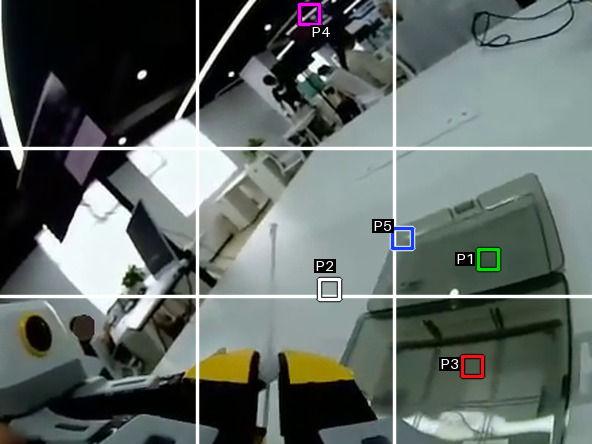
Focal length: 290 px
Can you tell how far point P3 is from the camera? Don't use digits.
one hundred fifty-three millimetres
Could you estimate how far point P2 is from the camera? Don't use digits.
three hundred seventy-one millimetres
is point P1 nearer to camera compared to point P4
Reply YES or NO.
YES
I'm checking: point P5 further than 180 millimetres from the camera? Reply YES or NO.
YES
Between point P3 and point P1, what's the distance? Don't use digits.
seventy-nine millimetres
